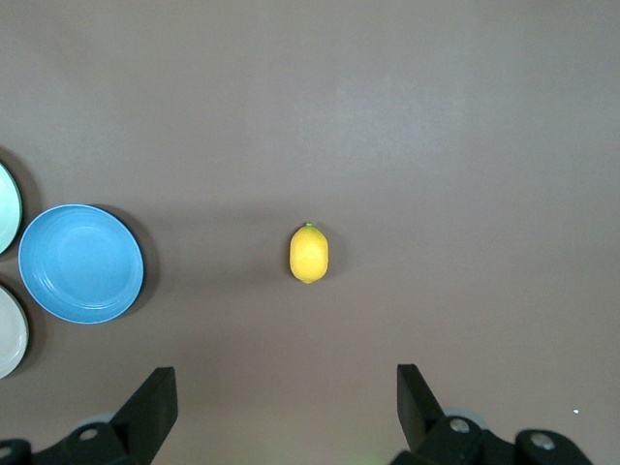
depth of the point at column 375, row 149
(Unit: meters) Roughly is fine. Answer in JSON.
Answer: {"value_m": 0.58}
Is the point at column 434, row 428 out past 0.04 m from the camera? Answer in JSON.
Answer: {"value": true}
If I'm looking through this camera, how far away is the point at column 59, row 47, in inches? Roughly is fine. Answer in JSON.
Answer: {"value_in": 22}
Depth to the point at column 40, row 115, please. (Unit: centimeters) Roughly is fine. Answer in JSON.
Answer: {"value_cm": 58}
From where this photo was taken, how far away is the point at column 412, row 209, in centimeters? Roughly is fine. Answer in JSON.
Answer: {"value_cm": 60}
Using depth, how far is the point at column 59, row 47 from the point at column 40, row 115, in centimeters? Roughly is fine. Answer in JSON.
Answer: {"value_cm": 11}
